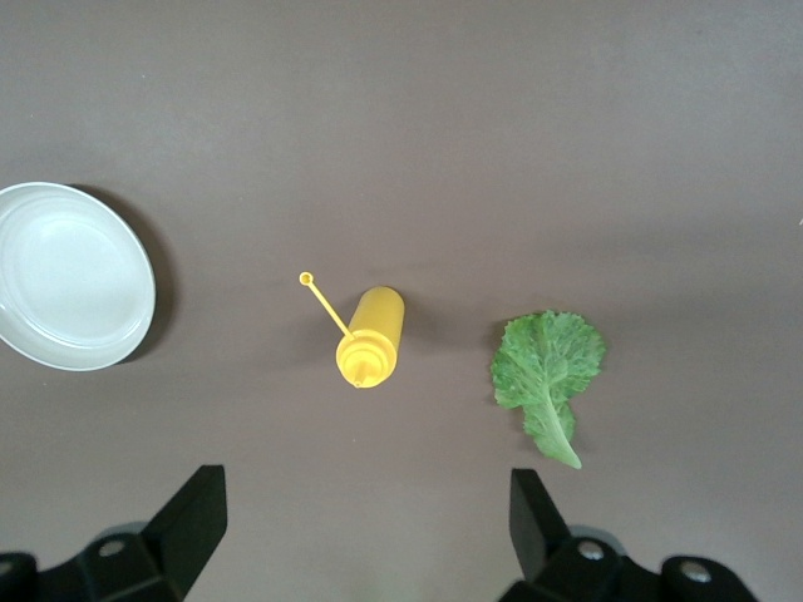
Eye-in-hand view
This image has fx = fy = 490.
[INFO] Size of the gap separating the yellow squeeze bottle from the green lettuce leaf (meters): 0.104 m
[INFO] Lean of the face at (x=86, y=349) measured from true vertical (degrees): 65 deg
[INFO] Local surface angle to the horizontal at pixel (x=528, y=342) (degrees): 26 deg
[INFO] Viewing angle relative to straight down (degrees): 16 deg
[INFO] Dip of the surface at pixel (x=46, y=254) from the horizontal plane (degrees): 1 deg
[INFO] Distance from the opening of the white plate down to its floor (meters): 0.017 m
